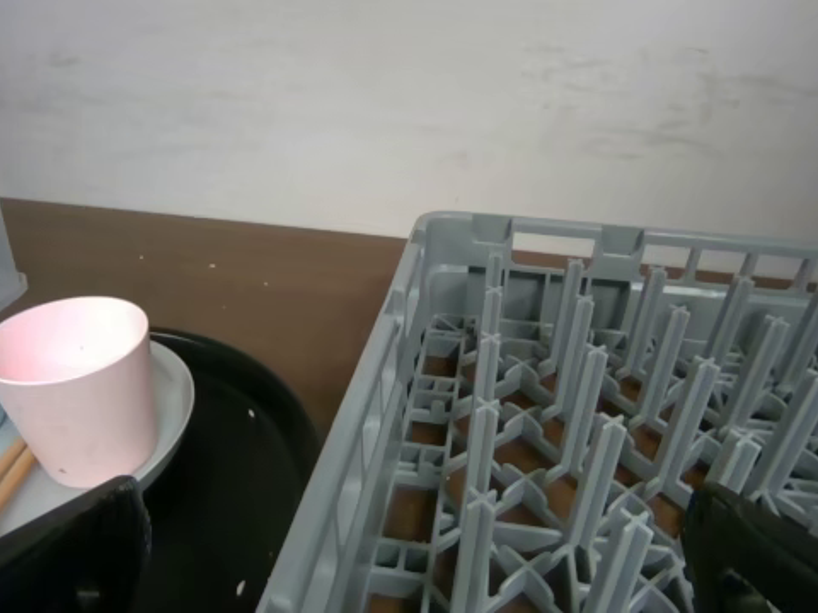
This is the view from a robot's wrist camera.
**Question:** Is more or less of the pink cup found on the photo's left half than on its right half?
**Answer:** More

**Question:** If only the right half of the picture were blacked out, would the pink cup be mostly blacked out too?
**Answer:** No

